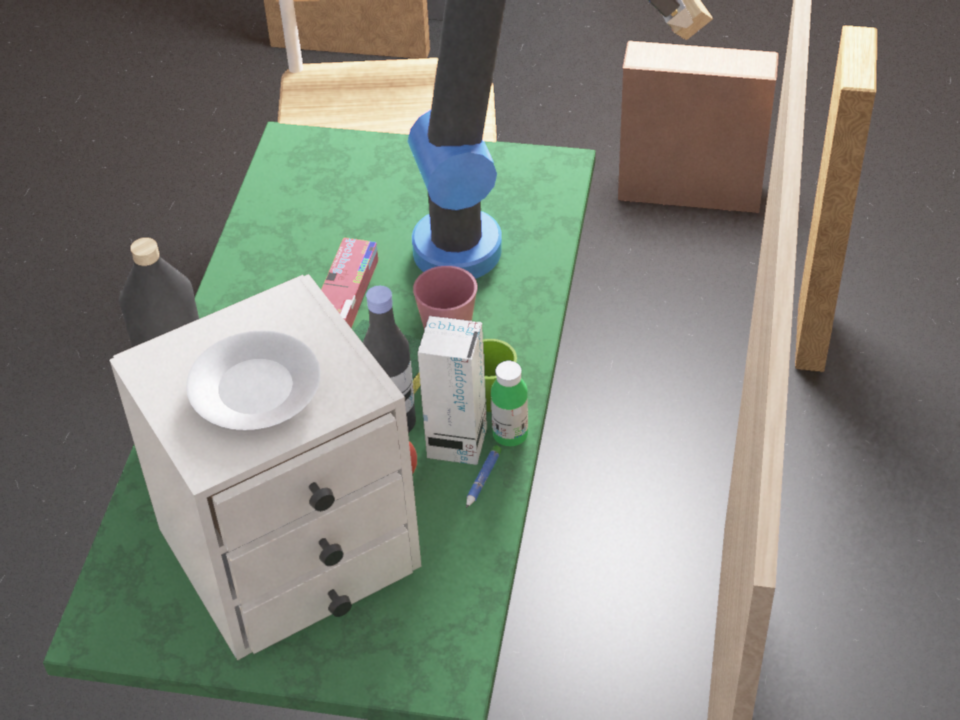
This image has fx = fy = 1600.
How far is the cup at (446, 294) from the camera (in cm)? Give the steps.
True size ≈ 8.2 cm
Edge pixels: (416, 300), (476, 290)
Size in the image = √((476 − 416)² + (300 − 290)²) = 61 px
Distance from the camera = focal length × true size ÷ size in the image = 1600 × 8.2 ÷ 61 = 215.1 cm
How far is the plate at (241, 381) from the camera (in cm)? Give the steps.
True size ≈ 14.2 cm
Edge pixels: (187, 393), (319, 366)
Size in the image = √((319 − 187)² + (393 − 366)²) = 135 px
Distance from the camera = focal length × true size ÷ size in the image = 1600 × 14.2 ÷ 135 = 168.3 cm
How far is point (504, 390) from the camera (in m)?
1.980
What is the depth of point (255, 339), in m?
1.746
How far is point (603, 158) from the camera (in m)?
3.841
